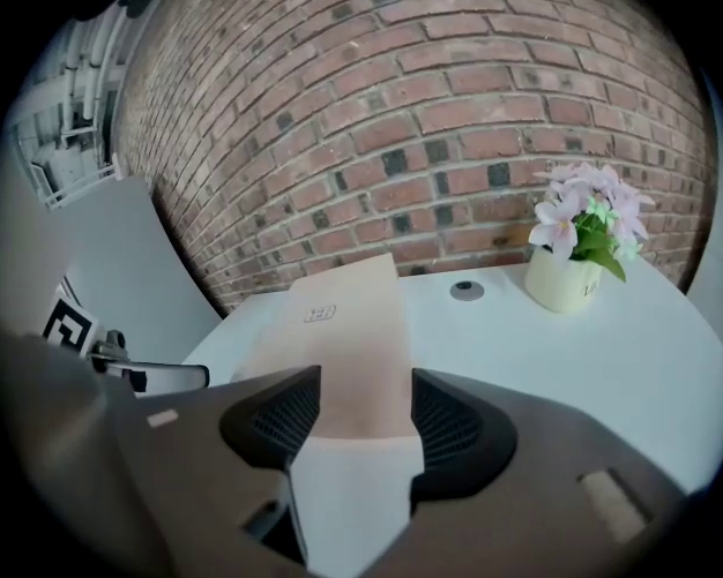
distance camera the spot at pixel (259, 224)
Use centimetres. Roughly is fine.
approximately 43 cm
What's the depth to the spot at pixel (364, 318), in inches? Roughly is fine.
approximately 6 in
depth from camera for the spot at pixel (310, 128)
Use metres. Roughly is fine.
approximately 0.26 m
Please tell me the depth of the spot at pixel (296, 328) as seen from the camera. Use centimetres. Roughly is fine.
approximately 19 cm
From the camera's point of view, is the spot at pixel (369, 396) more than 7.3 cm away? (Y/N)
Y
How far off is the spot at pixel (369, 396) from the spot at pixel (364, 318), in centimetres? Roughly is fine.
approximately 7 cm
